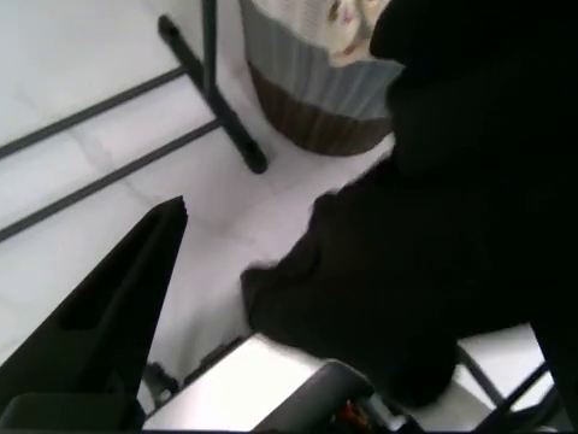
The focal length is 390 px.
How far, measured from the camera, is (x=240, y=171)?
82.9 centimetres

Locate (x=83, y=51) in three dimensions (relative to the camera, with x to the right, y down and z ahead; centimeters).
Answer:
(-43.1, -34.9, 83.3)

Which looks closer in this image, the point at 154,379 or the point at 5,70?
the point at 154,379

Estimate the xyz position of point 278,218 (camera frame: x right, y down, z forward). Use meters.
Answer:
(-0.020, 0.004, 0.819)

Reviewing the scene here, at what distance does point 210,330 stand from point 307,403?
29.5 cm

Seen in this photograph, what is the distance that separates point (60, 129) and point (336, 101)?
53.8 cm

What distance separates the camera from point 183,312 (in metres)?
0.736

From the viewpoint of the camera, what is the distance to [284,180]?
2.767 feet

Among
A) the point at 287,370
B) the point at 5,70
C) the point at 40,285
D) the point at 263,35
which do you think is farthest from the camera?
the point at 5,70

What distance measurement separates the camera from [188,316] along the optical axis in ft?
2.412

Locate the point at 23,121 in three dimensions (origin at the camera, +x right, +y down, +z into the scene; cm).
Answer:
(-51.4, -18.6, 77.2)

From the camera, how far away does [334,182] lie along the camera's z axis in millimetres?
862

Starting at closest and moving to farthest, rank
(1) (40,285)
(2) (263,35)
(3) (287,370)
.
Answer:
(3) (287,370), (2) (263,35), (1) (40,285)

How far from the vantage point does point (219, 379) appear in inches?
19.18

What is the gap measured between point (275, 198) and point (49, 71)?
52.5 cm

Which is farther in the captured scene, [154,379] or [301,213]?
[301,213]

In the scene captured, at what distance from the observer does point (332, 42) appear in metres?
0.455

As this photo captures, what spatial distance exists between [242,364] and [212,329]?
258 millimetres

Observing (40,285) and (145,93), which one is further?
(145,93)

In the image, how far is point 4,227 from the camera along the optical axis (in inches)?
28.08

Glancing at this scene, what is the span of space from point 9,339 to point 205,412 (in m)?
0.417

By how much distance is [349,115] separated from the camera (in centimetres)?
70.3

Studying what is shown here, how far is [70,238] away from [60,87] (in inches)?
12.43
